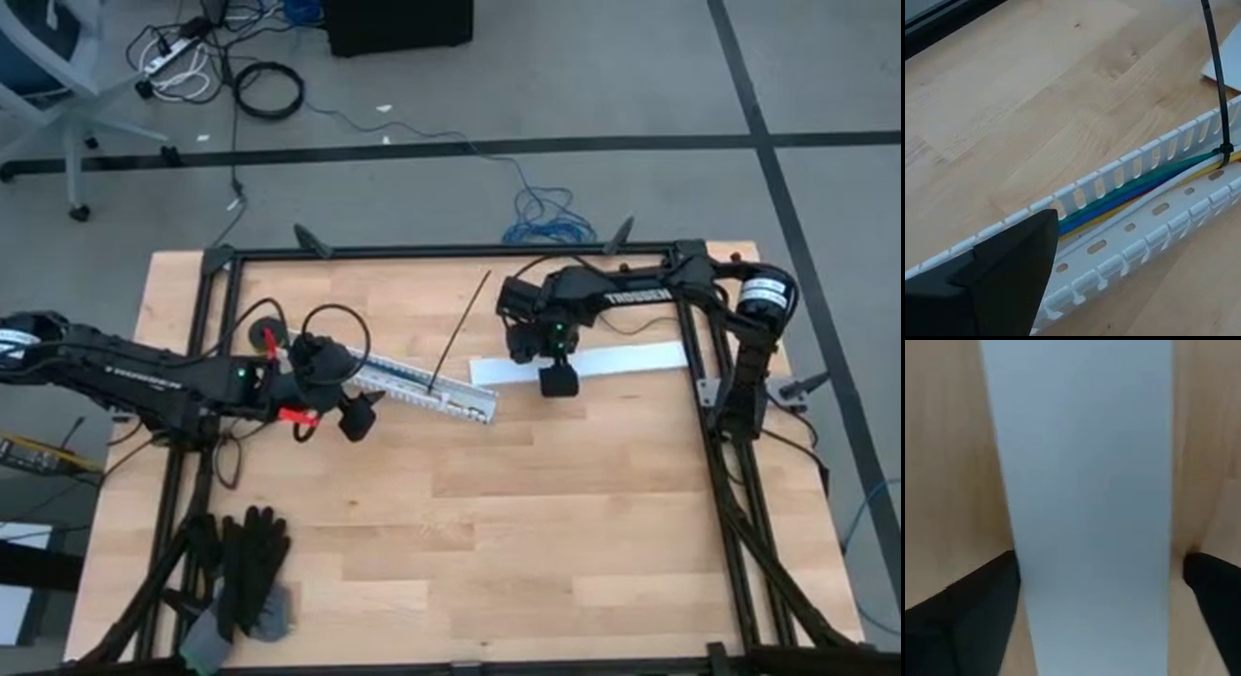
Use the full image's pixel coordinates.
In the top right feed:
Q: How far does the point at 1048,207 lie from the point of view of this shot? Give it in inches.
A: roughly 7.4 in
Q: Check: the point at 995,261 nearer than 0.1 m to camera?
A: yes
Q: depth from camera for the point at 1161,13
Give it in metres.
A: roughly 0.318 m
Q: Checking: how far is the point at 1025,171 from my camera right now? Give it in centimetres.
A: roughly 24.1 cm
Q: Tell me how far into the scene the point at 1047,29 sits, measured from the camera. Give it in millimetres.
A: roughly 324 mm
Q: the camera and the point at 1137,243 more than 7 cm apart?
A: yes
